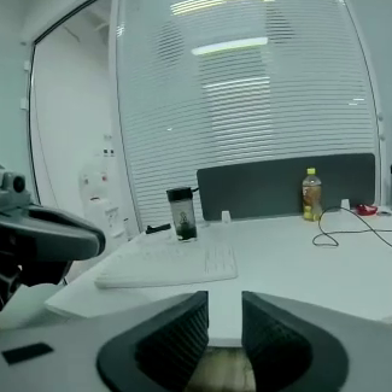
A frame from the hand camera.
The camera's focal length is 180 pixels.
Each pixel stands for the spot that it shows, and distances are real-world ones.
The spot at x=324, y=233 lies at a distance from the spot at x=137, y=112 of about 38.2 inches.
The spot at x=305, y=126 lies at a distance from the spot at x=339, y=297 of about 27.3 inches.
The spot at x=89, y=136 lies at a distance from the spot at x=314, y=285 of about 102.0 inches.
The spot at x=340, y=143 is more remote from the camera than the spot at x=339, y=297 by 15.7 inches.
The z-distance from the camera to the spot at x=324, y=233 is 19.7 inches.
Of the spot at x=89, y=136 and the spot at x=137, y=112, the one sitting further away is the spot at x=89, y=136.
